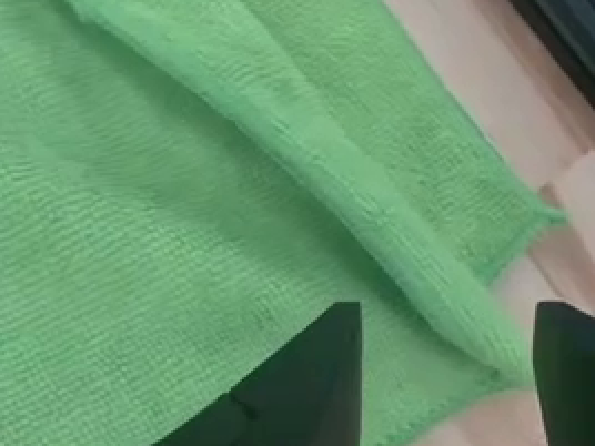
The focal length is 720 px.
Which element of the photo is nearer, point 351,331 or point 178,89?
point 351,331

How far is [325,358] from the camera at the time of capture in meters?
0.08

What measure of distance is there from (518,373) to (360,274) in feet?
0.17

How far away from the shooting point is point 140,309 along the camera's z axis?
0.18 metres

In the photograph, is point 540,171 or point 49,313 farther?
point 540,171

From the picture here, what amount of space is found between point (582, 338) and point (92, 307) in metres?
0.13

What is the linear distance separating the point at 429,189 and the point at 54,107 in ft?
0.33

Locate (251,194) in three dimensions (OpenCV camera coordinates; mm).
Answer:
(-11, -8, 193)

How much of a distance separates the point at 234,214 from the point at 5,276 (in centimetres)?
5.6

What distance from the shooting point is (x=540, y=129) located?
0.689 feet

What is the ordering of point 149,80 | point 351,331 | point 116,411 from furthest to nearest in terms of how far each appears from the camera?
point 149,80 > point 116,411 > point 351,331

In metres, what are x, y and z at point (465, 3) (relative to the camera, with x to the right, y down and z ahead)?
(0.052, -0.068, 0.217)

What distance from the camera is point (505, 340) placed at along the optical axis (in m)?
0.19

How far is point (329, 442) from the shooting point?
0.245 ft

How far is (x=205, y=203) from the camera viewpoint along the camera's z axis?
191 mm

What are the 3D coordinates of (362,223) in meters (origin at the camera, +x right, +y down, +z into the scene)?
(0.017, 0.000, 0.182)

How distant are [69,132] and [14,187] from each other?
0.063 ft

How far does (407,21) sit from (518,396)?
0.11 m

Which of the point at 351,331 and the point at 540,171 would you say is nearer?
the point at 351,331

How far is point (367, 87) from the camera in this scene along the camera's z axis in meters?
0.20

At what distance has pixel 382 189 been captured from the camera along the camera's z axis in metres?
0.19

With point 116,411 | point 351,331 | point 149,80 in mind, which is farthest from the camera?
point 149,80

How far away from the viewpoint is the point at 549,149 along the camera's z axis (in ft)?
0.69
